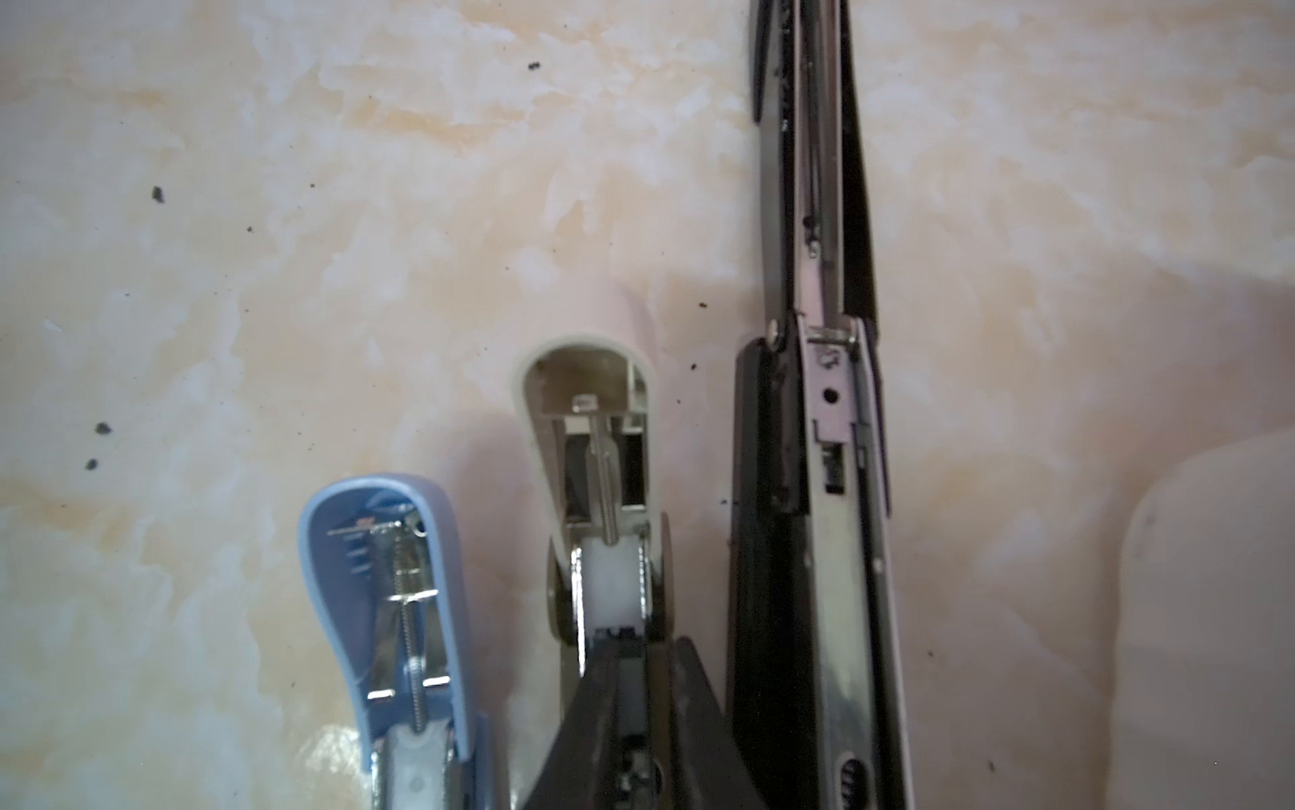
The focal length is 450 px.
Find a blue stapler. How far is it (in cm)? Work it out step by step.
Pixel: (375, 532)
Edges: (337, 657), (467, 636)
Size in pixels = sqrt((467 - 337)**2 + (657 - 636)**2) = 132 px
Physical size ~ 2.6 cm
Distance = focal length * physical size / size in pixels = 450 * 2.6 / 132 = 8.9 cm
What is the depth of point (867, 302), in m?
0.110
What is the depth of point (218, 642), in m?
0.117
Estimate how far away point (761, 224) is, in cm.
14.6
